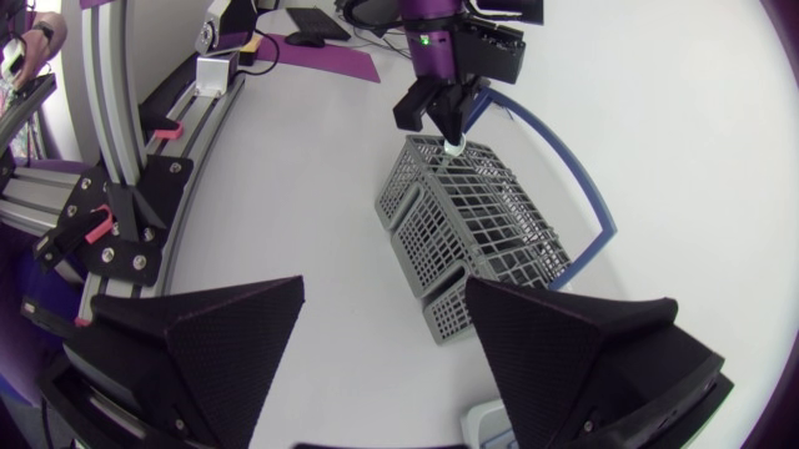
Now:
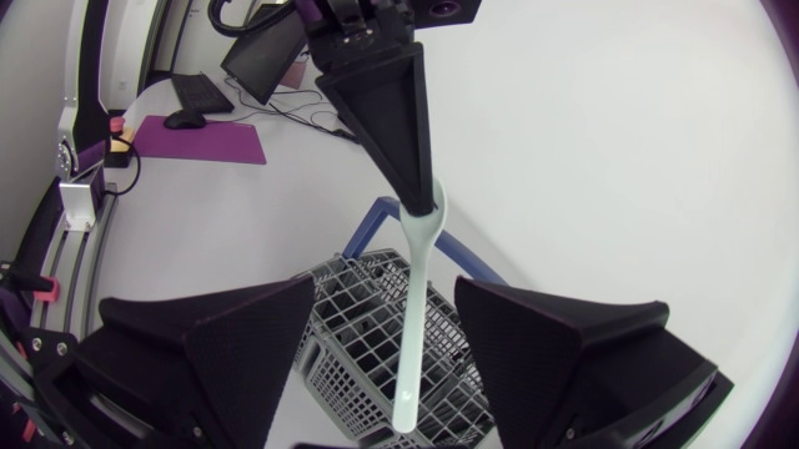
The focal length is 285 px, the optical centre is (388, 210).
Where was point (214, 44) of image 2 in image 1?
out of view
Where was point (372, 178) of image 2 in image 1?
hidden
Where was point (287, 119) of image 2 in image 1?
[399, 54]
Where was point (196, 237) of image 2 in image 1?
[316, 120]
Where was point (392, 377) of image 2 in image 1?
[475, 218]
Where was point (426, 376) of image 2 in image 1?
[501, 230]
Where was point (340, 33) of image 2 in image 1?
moved
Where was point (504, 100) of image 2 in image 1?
[600, 68]
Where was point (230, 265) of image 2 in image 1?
[343, 144]
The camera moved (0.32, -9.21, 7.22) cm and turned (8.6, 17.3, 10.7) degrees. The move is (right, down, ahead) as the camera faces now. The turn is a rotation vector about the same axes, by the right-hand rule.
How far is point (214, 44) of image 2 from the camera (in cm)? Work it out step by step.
Same point in image 1: out of view, so can't triangulate
Depth ≈ 287.7 cm
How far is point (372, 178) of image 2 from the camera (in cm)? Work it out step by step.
Same point in image 1: hidden, so can't triangulate
Depth ≈ 80.6 cm
